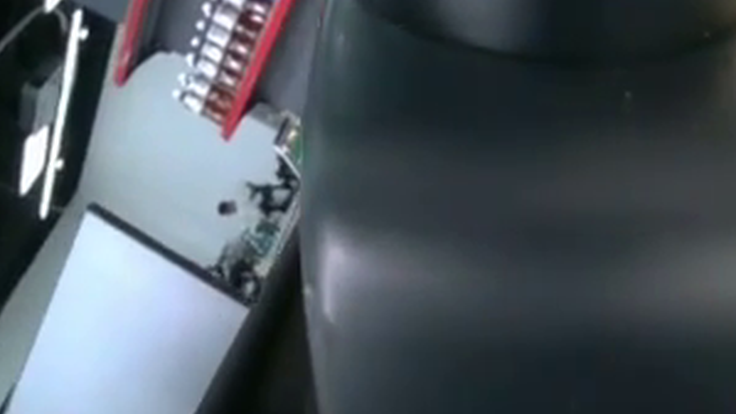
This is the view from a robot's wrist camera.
The picture puts the point at [215, 13] at a depth of 2.4 m.
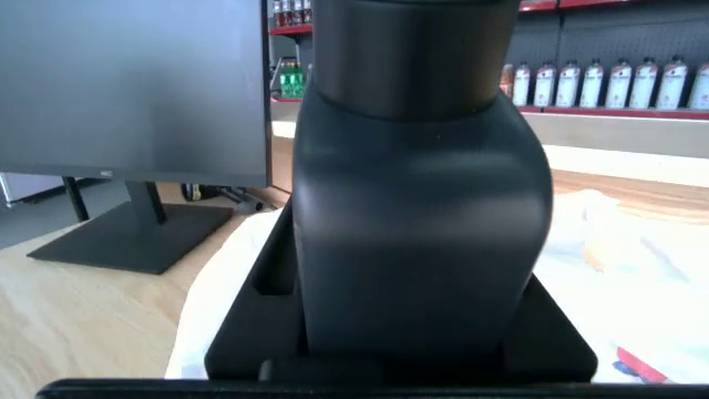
The picture puts the point at [257, 57] at a depth of 0.5 m.
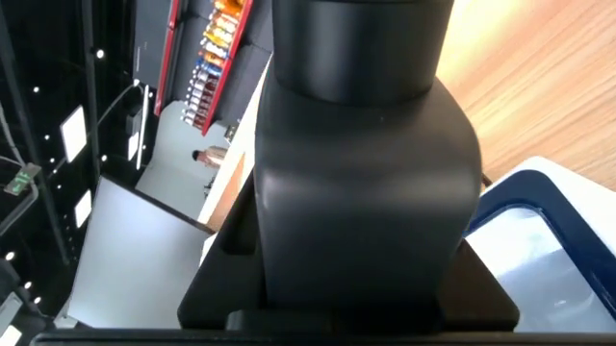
The picture puts the point at [86, 304] at a depth of 0.8 m.
